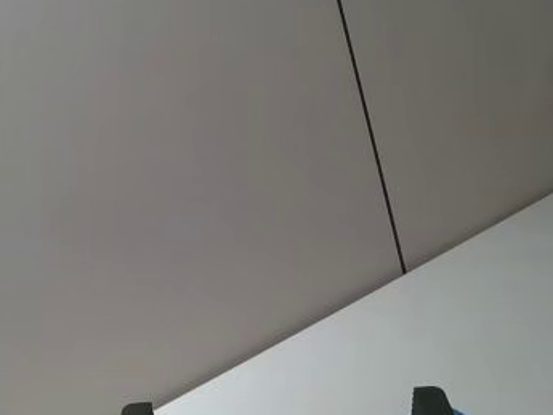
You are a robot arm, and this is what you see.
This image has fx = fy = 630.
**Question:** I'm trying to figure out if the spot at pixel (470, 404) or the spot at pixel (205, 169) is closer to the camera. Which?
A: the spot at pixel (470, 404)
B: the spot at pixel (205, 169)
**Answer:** A

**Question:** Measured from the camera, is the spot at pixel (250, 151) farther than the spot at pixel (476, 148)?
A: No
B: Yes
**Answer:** A

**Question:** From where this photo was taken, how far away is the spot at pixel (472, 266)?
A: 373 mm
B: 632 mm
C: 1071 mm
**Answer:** B

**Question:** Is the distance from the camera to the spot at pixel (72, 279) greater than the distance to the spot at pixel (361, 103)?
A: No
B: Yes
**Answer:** A

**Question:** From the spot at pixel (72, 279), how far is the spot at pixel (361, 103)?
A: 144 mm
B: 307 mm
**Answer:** B

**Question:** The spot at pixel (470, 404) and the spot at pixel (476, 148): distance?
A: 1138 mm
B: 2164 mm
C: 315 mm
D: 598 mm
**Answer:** C

